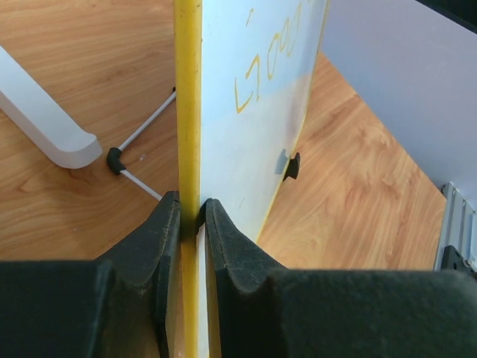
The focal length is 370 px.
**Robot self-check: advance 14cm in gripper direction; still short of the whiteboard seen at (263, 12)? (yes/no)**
No.

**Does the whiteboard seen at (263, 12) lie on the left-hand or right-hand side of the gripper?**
Right.

